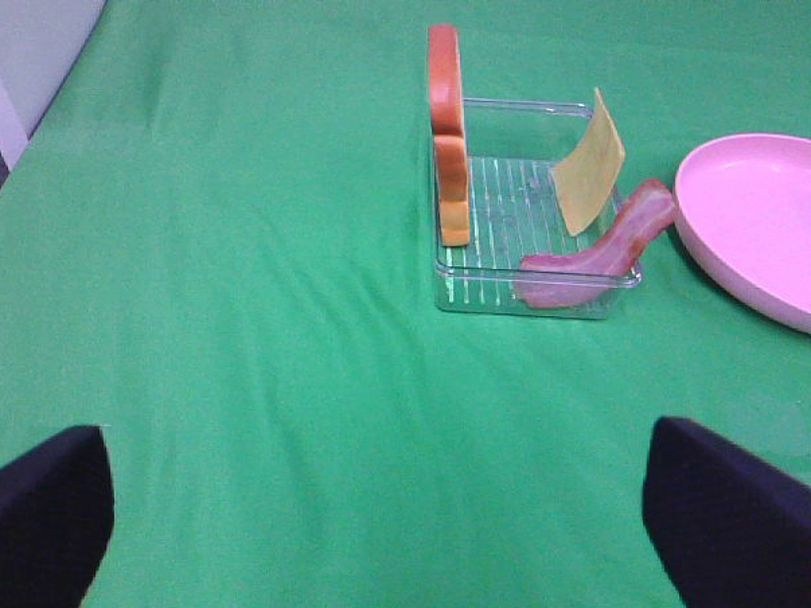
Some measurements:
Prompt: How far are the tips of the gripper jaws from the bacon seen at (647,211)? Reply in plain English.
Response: That's about 36.5 centimetres.

